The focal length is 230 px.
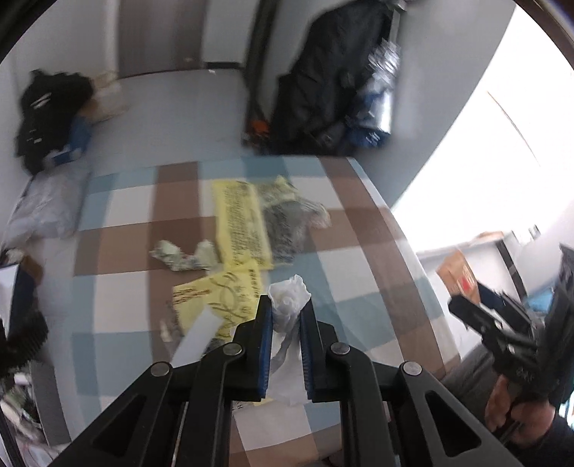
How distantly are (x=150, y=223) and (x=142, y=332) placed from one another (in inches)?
4.94

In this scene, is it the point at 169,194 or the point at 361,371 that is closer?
the point at 361,371

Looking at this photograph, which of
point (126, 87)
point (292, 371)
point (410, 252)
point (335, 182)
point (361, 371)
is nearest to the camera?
point (361, 371)

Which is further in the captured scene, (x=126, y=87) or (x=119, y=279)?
(x=126, y=87)

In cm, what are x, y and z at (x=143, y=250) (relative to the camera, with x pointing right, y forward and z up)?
(-15.5, 21.9, -1.6)

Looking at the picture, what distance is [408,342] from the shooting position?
0.230 meters

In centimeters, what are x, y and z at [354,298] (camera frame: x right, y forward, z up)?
(7.7, 25.0, -7.3)

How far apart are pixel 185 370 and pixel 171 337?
0.459ft

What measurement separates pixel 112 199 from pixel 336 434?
375mm

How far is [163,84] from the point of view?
55.45 inches

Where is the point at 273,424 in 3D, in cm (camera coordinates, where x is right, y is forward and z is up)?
(-1.1, 15.6, -16.8)

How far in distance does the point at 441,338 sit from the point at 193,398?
31.4cm

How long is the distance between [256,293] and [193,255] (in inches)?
2.96

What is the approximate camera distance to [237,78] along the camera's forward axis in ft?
5.500

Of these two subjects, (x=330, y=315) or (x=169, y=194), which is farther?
(x=169, y=194)

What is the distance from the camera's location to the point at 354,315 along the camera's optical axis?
23.9cm

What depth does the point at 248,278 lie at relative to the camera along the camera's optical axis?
19.6 centimetres

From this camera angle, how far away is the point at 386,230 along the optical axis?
1.062 feet

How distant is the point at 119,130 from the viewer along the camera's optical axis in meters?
0.977

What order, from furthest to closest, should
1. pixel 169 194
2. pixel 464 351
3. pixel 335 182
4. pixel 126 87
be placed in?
pixel 126 87 → pixel 464 351 → pixel 335 182 → pixel 169 194

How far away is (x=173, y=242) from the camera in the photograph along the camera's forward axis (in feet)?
0.771

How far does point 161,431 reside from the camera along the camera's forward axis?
3.9 centimetres

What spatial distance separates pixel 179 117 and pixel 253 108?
539mm
